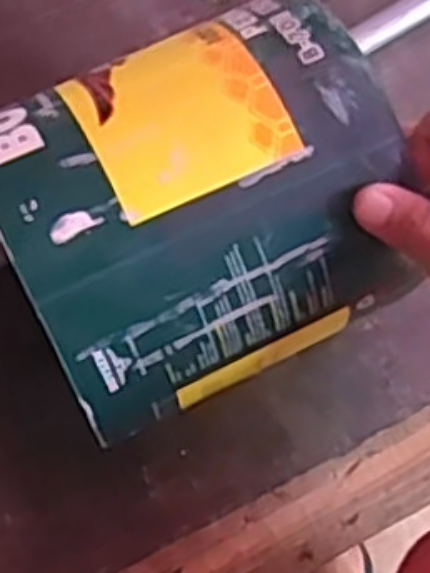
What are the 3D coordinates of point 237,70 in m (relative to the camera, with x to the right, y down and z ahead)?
(0.010, -0.093, 0.438)

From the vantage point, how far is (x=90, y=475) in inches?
21.17

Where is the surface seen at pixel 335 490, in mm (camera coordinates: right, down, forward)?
(69, 117, 565)

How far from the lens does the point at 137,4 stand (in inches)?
24.56

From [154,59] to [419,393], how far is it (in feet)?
0.783

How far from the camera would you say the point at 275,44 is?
1.466ft

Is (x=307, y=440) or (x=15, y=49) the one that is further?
(x=15, y=49)

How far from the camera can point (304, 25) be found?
0.448 meters

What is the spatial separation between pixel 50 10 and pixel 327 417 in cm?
29.7

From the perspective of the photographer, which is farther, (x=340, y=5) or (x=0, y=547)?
(x=340, y=5)

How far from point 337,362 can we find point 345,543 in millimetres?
114

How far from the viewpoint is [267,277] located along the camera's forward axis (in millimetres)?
433

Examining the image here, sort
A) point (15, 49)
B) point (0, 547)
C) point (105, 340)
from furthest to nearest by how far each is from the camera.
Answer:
point (15, 49) → point (0, 547) → point (105, 340)

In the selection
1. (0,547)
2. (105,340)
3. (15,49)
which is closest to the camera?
(105,340)

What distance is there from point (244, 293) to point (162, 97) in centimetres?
9.1

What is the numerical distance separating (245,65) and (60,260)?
11.8 centimetres

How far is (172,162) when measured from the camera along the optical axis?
1.369 ft

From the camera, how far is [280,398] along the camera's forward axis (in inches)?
22.02

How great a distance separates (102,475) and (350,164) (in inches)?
8.82

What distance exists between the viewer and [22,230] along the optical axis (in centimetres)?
40.9

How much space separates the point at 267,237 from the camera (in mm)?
428

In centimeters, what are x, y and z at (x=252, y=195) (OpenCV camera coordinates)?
(1.6, -3.8, 42.4)

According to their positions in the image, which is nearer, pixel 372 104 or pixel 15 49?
pixel 372 104
